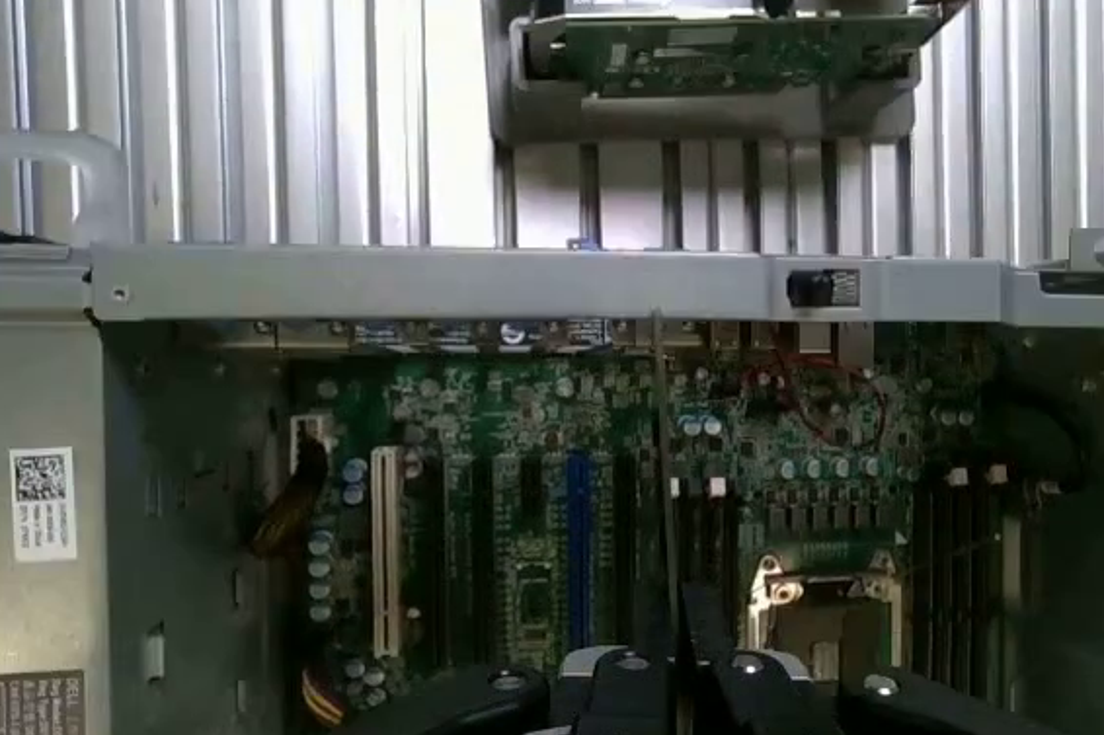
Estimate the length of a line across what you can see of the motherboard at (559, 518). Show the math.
Real span ≈ 27.6 cm
Opposite edges: (309, 533), (911, 497)
Apparent span = √((911 − 309)² + (533 − 497)²) = 603 px
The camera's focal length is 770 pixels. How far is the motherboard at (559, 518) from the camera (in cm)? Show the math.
Distance from the camera = focal length × real span ÷ apparent span = 770 × 27.6 ÷ 603 = 35.2 cm
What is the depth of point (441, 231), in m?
0.35
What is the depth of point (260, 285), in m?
0.18
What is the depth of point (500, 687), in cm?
10.3
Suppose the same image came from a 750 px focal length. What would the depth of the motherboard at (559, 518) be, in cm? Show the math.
Distance from the camera = focal length × real span ÷ apparent span = 750 × 27.6 ÷ 603 = 34.3 cm
